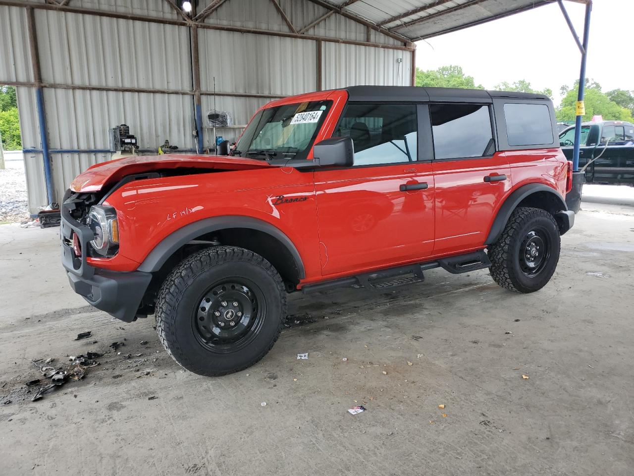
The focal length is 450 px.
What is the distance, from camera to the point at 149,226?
8.55ft

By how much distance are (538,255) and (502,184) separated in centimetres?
94

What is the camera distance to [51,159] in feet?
31.7

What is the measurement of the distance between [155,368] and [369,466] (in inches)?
65.1

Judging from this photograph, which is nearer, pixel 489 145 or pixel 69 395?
pixel 69 395

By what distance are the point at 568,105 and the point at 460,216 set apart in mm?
46091

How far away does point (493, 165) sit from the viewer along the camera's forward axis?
4.00m

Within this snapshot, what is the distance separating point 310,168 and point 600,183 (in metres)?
11.1

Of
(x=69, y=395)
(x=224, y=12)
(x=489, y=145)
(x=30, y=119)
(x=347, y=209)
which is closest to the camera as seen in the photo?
(x=69, y=395)

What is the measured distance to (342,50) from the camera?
12766 millimetres

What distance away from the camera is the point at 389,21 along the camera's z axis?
12.5m

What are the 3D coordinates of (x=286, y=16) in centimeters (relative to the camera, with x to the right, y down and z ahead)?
(-80, -576, 1180)

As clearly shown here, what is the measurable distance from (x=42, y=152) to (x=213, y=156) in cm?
823

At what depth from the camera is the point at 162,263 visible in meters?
2.66

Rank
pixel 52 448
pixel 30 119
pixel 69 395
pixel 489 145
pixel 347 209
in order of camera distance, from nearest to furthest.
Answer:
pixel 52 448, pixel 69 395, pixel 347 209, pixel 489 145, pixel 30 119

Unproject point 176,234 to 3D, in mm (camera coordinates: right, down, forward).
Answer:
(-835, -19, 2688)

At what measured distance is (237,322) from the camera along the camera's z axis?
9.70ft

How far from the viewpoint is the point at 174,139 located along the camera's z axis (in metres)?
11.0

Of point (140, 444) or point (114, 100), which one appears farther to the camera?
point (114, 100)

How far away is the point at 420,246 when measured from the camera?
12.2ft

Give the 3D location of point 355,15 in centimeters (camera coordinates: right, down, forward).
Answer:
(107, -622, 1270)

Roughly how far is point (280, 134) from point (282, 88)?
9176mm

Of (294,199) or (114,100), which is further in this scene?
(114,100)
